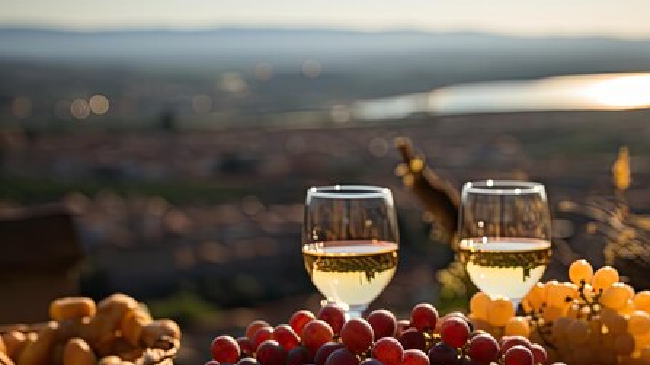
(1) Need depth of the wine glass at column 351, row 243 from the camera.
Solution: 115.1 centimeters.
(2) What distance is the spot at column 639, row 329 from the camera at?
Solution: 115.1 centimeters.
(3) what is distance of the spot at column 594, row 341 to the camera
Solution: 116.0 centimeters.
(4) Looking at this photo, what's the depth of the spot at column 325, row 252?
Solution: 115.4 centimeters.
